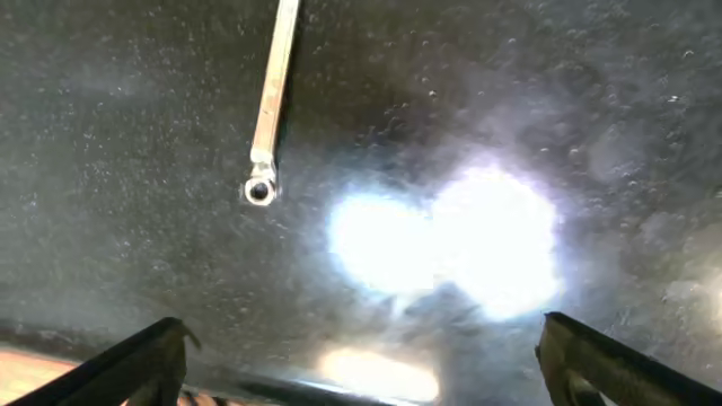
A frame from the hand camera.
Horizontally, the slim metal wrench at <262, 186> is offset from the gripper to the left.
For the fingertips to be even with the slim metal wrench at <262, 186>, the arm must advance 0.139 m.
